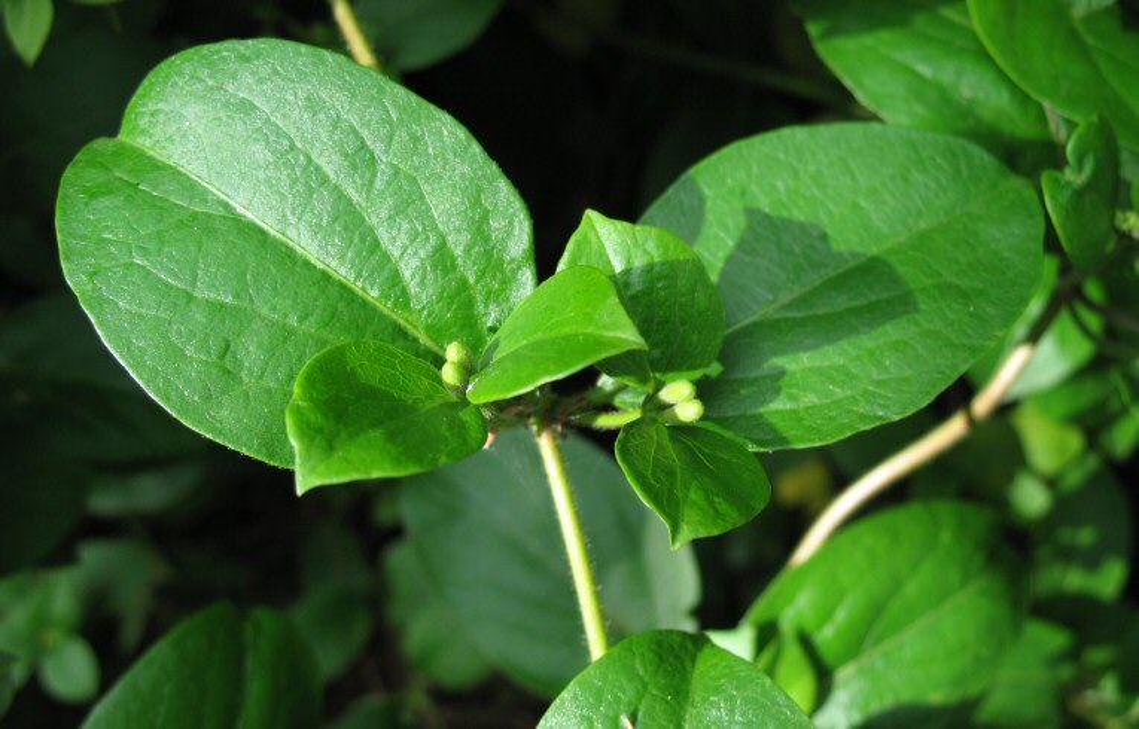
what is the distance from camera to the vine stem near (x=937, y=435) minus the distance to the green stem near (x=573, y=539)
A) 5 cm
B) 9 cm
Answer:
A
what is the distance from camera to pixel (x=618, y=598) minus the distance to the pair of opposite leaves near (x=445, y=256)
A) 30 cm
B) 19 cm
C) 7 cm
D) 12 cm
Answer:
C
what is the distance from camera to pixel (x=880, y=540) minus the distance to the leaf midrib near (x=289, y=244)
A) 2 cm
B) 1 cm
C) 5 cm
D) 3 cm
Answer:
C
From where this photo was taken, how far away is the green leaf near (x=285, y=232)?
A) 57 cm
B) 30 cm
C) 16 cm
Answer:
C
